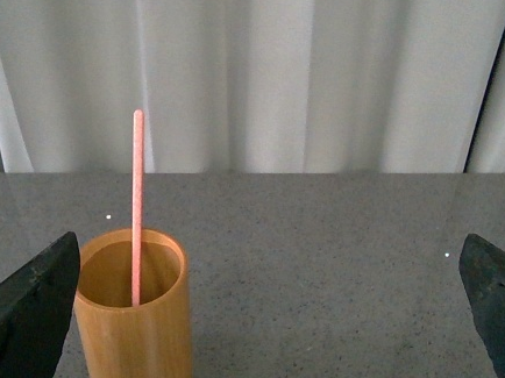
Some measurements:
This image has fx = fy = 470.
- TCP lateral offset to the cup: 6.5 centimetres left.
- the cup offset from the jaw tips along pointing direction: 11.9 centimetres.
- the cup up/down offset (gripper frame): 19.9 centimetres down.
